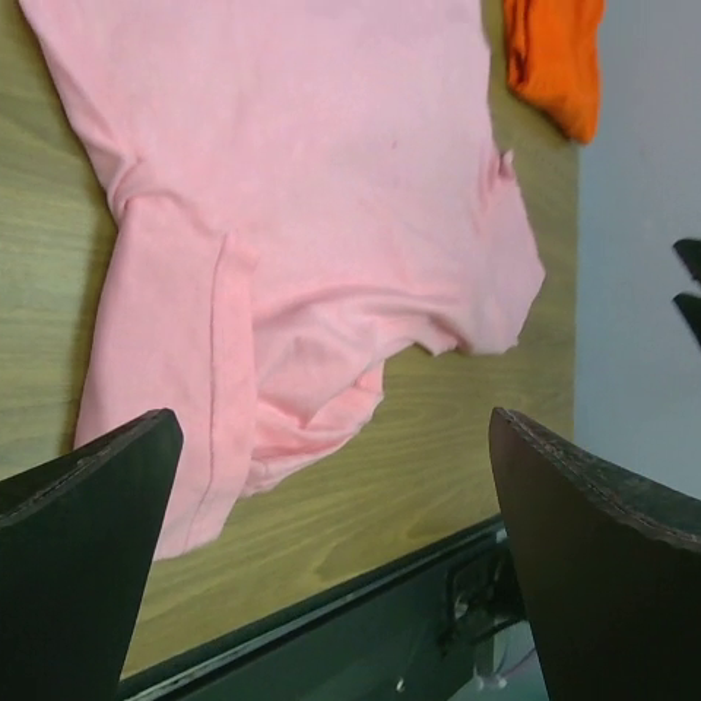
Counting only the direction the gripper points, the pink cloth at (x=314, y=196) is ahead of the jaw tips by 22.3 centimeters.
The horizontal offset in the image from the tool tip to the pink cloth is 1.9 centimeters left.
